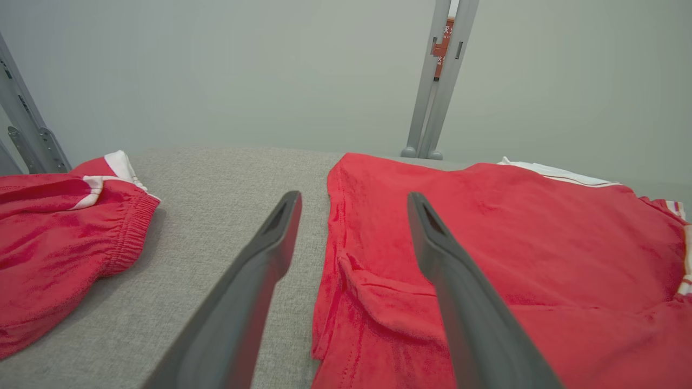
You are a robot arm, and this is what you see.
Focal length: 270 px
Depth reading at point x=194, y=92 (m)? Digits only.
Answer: 0.630
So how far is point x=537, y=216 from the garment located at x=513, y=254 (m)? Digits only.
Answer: 0.071
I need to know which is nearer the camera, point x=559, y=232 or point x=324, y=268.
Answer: point x=324, y=268
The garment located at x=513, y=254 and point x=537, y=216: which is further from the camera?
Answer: point x=537, y=216
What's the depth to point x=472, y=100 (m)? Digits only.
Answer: 0.618
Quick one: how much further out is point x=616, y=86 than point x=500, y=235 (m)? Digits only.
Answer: 0.346
